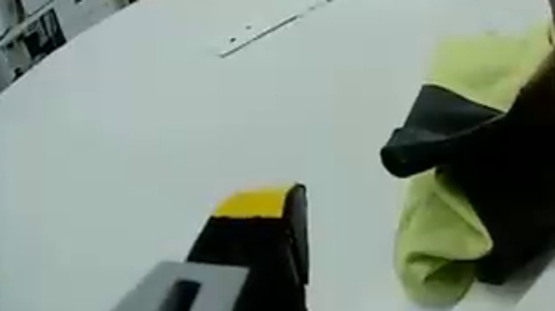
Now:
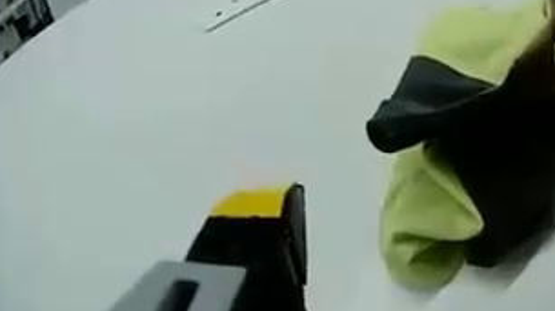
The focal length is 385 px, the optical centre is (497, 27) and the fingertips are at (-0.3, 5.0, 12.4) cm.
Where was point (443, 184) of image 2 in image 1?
[454, 207]
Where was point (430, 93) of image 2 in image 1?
[441, 121]
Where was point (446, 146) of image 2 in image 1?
[457, 171]
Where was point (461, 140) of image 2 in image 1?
[471, 166]
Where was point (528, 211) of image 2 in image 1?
[536, 232]
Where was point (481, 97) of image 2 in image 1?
[491, 124]
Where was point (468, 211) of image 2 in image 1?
[478, 232]
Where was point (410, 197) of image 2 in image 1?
[423, 219]
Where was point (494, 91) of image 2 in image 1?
[502, 118]
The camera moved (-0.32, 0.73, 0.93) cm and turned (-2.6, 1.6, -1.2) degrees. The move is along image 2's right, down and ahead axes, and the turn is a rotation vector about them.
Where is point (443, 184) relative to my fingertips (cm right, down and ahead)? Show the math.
Same point in image 1: (454, 207)
Lens distortion: too large to triangulate
Depth by eye ~ 19.1 cm
Right of the camera ~ -2.9 cm
Down from the camera ~ 8.4 cm
Offset = (right, down, depth) - fingertips = (-2.9, 8.4, 19.1) - (-0.3, 5.0, 12.4) = (-2.6, 3.4, 6.7) cm
Between the fingers? no
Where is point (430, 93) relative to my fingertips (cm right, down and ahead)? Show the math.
Same point in image 1: (441, 121)
Lens distortion: small
Without the rotation = (441, 121) rotated by (2.6, -1.6, 1.2) degrees = (429, 102)
Shift in y = 102 - 93 = 9 px, too small to triangulate
Depth by eye ~ 20.7 cm
Right of the camera ~ -3.7 cm
Down from the camera ~ 3.7 cm
Offset = (right, down, depth) - fingertips = (-3.7, 3.7, 20.7) - (-0.3, 5.0, 12.4) = (-3.4, -1.3, 8.3) cm
Between the fingers? no
